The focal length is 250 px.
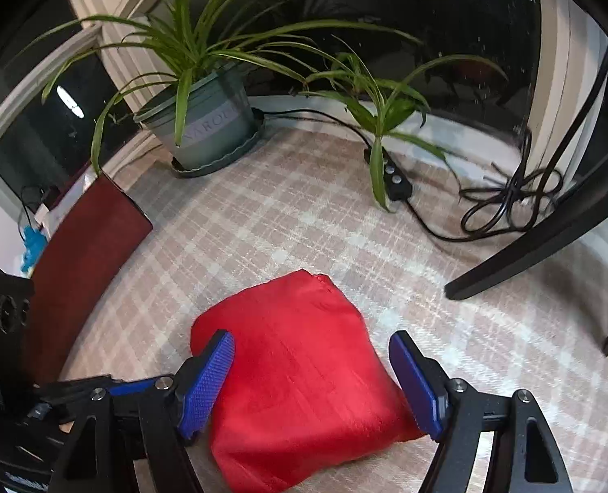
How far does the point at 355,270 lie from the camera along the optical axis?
173 mm

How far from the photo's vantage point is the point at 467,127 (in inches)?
8.00

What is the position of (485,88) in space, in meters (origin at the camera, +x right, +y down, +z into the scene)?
(0.173, -0.160, 0.158)

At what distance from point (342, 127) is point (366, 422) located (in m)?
0.294

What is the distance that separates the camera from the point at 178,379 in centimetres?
7.1

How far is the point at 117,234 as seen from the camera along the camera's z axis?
23.1 cm

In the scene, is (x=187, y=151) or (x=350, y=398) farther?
(x=187, y=151)

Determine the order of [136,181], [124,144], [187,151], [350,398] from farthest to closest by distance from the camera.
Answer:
[124,144] → [136,181] → [187,151] → [350,398]

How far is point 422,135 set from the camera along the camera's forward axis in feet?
0.735

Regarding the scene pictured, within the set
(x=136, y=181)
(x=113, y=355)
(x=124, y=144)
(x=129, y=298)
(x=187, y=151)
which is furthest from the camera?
(x=124, y=144)

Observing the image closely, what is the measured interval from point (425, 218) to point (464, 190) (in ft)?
0.183

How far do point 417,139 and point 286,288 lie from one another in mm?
146

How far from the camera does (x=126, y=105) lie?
1.428ft

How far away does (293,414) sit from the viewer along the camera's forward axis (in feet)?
0.300

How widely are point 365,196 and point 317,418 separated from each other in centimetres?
17.5

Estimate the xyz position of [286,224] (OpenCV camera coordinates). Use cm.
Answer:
(-1.5, -1.9, 21.4)

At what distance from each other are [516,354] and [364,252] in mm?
135

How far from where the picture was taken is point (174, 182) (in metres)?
0.317

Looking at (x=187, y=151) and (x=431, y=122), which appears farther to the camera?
(x=187, y=151)

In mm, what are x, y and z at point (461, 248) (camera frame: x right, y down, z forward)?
(117, 0, 160)

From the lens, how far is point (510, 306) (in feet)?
0.413

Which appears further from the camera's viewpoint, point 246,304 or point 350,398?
point 246,304

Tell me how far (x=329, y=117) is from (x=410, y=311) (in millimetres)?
243
